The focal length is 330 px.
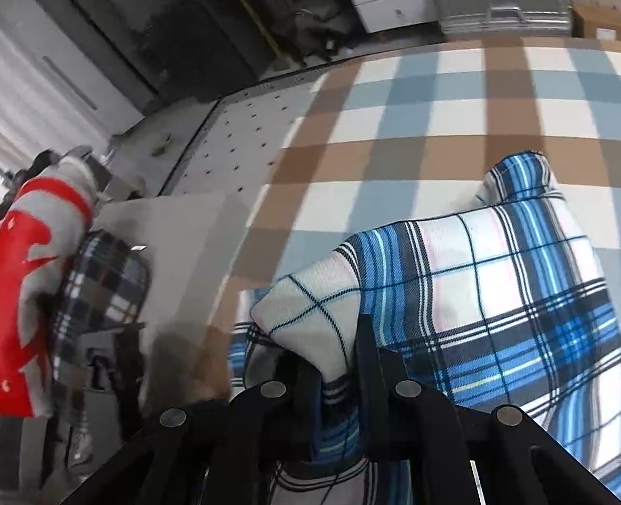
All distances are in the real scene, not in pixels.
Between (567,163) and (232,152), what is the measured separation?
1.317 metres

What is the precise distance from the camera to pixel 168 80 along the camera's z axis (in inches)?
67.38

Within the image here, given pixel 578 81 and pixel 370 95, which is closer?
pixel 578 81

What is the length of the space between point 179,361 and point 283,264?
5.98 inches

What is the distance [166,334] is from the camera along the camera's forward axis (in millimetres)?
327

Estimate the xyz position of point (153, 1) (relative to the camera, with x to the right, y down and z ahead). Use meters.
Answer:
(-0.821, -1.223, 1.151)

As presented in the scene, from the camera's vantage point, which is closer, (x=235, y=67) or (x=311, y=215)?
(x=311, y=215)

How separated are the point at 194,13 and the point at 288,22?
48.5cm

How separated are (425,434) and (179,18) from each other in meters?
1.815

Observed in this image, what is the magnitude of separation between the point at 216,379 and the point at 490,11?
1.180m

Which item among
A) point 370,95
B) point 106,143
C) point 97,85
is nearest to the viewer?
point 370,95

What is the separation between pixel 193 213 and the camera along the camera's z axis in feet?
1.300

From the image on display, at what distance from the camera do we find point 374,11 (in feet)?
3.588

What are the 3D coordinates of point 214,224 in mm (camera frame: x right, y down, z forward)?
(-111, -32, 370)

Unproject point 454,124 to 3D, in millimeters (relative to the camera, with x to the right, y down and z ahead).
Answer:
(159, -142, 322)

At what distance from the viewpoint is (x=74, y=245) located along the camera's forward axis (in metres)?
0.275

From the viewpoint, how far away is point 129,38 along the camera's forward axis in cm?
142.0

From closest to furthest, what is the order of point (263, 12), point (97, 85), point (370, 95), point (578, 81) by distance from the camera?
point (578, 81)
point (370, 95)
point (263, 12)
point (97, 85)

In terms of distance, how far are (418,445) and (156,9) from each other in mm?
1881

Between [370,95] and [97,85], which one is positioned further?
[97,85]

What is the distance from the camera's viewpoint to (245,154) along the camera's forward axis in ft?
4.288

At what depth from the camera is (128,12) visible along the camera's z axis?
1205 mm

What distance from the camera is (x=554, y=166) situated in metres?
0.240
